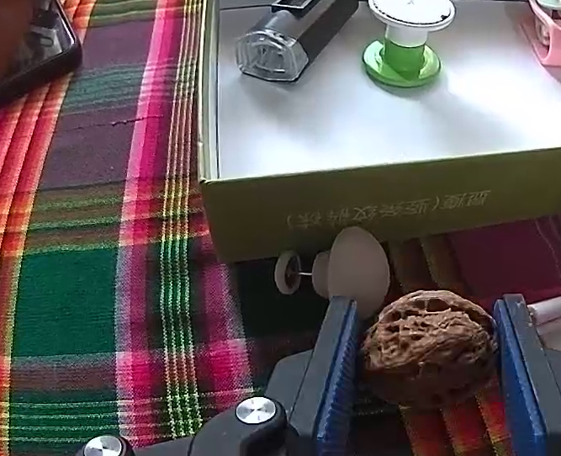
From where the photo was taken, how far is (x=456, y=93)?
0.198 m

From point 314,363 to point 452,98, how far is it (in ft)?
0.461

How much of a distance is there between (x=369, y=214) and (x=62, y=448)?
11.2 cm

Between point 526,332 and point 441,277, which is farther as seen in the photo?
point 441,277

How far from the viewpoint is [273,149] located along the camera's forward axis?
18.3 cm

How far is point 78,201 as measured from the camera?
0.579 ft

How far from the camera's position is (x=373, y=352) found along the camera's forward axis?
110 millimetres

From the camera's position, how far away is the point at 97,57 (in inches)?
8.88

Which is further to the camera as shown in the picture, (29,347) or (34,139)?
(34,139)

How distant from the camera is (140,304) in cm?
15.3

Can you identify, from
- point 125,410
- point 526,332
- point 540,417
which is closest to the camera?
point 540,417

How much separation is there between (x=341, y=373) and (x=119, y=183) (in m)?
0.116

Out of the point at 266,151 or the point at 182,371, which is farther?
the point at 266,151

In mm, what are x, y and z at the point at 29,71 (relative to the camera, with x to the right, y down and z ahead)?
(-119, -65, 210)

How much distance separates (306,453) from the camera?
7.8cm

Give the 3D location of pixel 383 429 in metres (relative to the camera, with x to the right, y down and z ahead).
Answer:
(0.025, 0.053, 0.128)

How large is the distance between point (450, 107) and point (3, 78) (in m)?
0.199

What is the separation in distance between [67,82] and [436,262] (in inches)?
6.92

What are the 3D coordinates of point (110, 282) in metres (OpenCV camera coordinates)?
(-0.055, 0.017, 0.158)

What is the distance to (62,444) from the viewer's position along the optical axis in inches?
5.07

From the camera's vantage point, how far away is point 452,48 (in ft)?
0.709

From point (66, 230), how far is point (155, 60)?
0.092m

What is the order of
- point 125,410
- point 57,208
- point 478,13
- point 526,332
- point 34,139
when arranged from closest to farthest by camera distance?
point 526,332
point 125,410
point 57,208
point 34,139
point 478,13
